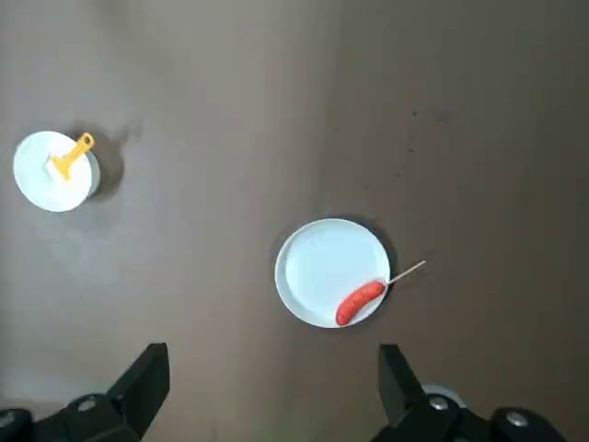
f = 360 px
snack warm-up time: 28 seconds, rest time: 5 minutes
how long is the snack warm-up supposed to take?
the snack warm-up takes 28 seconds.
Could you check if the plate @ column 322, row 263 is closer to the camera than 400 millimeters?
no
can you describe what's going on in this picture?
two round white objects sit on a plain brownish surface, one holding a sausage on a stick and the other a small yellow-handled tool. two black gripper fingers poke in from the bottom edge.
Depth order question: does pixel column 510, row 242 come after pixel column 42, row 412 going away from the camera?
no
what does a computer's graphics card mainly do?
it handles the work of drawing images and video for the screen.
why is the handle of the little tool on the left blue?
it's actually yellow, not blue.
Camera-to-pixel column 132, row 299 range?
611 millimeters
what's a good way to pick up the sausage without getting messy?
grab it by the free end of its wooden stick and lift it gently so it doesn't slip off.
